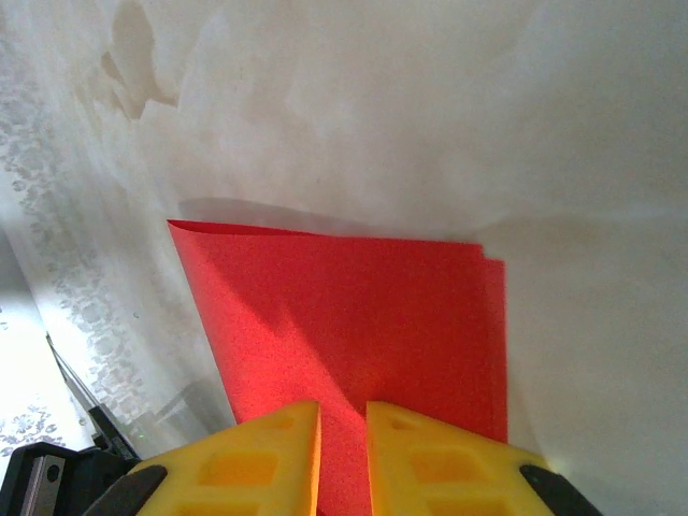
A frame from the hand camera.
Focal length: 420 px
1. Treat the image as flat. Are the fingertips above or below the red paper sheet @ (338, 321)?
below
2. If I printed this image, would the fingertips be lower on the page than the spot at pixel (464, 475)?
no
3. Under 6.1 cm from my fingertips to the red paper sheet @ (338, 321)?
yes
